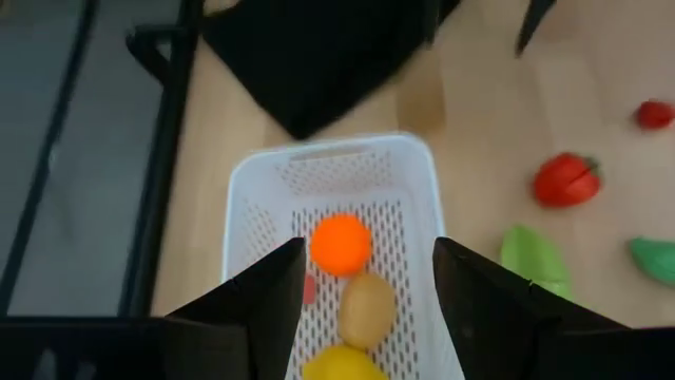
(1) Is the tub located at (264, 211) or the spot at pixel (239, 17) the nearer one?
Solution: The tub located at (264, 211) is closest.
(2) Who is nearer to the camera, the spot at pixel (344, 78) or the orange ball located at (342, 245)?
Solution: Going with the orange ball located at (342, 245).
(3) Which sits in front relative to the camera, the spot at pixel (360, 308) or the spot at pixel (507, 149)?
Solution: The spot at pixel (360, 308) is the nearer one.
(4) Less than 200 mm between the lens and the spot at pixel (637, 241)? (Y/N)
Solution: N
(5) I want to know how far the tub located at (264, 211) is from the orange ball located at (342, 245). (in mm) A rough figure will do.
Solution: They're about 78 mm apart.
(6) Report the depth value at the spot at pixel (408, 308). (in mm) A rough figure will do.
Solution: The depth is 281 mm.
